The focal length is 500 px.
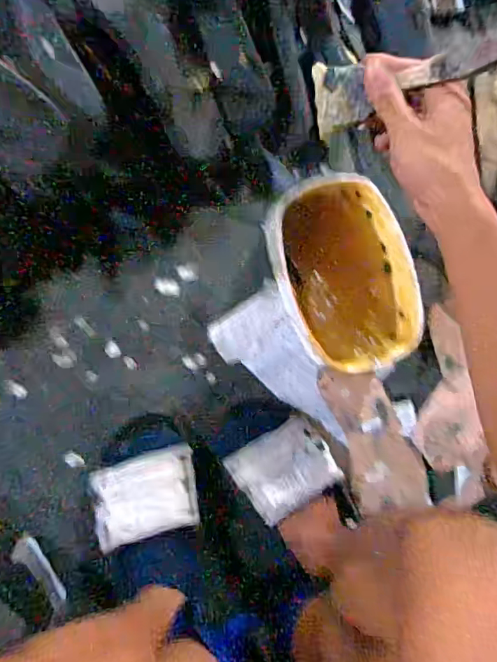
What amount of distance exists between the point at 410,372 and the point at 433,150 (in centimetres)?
29.1

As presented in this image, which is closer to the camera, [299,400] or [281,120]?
[281,120]

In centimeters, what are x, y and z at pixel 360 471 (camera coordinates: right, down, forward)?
(13.2, 16.5, 59.4)

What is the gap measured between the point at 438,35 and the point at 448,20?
0.064 feet

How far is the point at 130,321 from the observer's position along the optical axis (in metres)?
0.572

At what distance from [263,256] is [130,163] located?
172 mm

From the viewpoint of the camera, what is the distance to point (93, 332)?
0.565 meters

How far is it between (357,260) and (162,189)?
0.742 ft

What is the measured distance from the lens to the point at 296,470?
1.742 feet

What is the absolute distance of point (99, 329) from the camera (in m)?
0.566

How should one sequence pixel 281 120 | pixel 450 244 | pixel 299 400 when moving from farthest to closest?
pixel 299 400
pixel 281 120
pixel 450 244

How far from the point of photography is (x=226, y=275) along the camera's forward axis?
56.9cm

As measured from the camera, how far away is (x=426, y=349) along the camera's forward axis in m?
0.591

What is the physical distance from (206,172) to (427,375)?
34.3 centimetres

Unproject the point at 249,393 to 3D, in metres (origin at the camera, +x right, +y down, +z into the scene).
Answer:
(0.001, 0.072, 0.576)

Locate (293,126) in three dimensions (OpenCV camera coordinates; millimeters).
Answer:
(47, -215, 531)

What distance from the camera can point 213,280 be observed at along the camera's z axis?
56.8cm

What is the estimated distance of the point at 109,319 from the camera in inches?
22.37

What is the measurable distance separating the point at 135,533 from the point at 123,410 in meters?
0.131

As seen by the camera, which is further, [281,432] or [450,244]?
[281,432]

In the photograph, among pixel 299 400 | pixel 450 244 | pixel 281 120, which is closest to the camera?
pixel 450 244

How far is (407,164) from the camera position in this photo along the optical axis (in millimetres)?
373

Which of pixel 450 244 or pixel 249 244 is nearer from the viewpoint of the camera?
pixel 450 244
